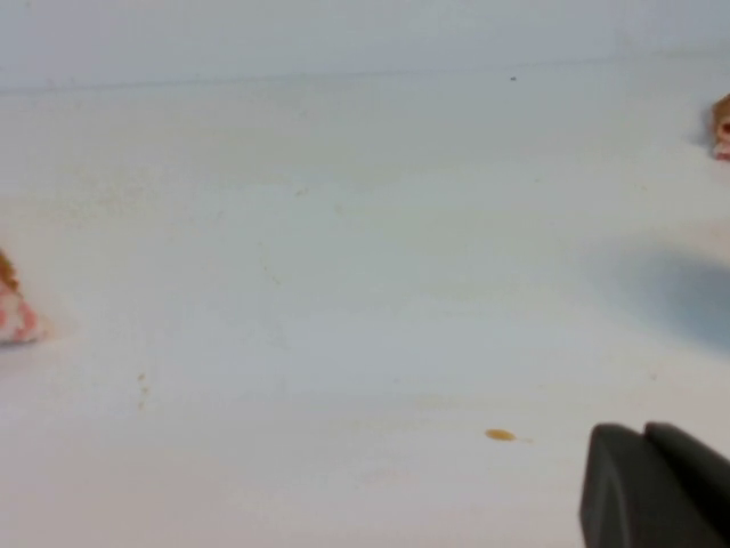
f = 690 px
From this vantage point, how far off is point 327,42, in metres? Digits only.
0.511

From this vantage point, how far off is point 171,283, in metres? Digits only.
0.351

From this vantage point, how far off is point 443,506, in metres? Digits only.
0.264

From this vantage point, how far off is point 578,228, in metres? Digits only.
0.389

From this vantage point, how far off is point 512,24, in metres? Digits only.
0.519

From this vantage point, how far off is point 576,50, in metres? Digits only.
0.541

